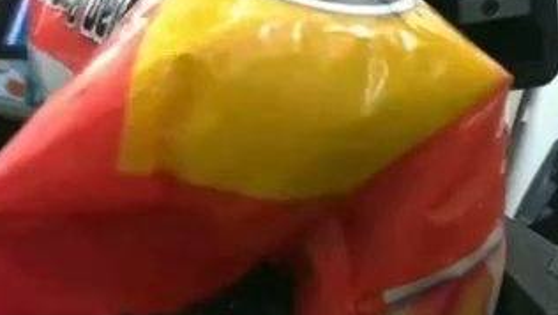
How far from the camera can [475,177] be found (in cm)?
6.4

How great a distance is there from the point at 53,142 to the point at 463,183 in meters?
0.044

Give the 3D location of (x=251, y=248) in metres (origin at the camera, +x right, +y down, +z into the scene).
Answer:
(-0.003, 0.010, 0.066)

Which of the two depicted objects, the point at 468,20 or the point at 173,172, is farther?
the point at 468,20

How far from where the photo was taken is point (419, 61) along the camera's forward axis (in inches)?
2.36

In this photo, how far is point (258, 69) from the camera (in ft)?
0.188

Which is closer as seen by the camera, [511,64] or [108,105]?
[108,105]

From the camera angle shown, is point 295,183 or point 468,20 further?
point 468,20

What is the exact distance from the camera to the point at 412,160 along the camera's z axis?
6.2 cm

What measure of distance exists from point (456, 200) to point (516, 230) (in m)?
0.021

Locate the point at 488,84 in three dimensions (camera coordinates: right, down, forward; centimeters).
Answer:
(2.3, -0.8, 6.2)

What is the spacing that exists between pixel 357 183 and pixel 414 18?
2.0 centimetres

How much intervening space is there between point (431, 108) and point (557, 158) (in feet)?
1.769

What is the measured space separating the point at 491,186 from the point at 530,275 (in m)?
0.012

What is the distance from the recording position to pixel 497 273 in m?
0.069

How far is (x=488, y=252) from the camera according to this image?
6.7 cm

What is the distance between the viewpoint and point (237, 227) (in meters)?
0.063

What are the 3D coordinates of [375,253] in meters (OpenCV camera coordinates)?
(0.011, 0.011, 0.064)

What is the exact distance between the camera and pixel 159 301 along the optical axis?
0.066 m

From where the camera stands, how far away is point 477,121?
62 mm
